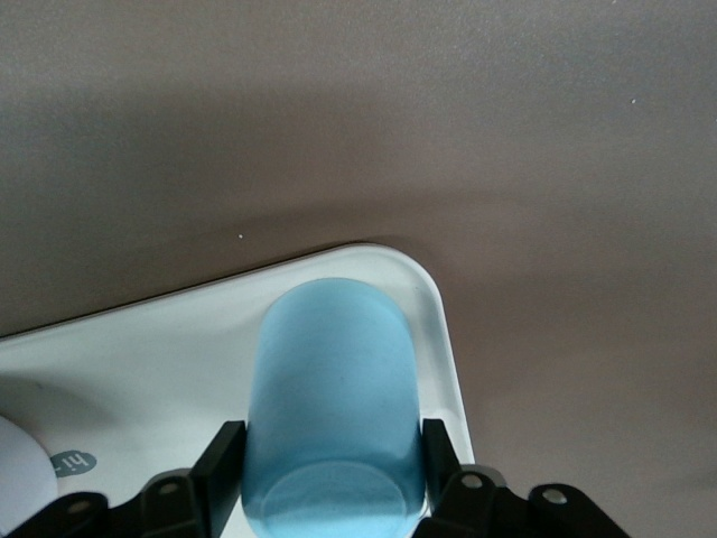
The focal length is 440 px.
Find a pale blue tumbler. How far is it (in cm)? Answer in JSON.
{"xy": [333, 414], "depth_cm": 12.6}
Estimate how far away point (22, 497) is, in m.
0.19
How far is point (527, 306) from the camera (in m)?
0.20
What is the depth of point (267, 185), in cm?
17.3
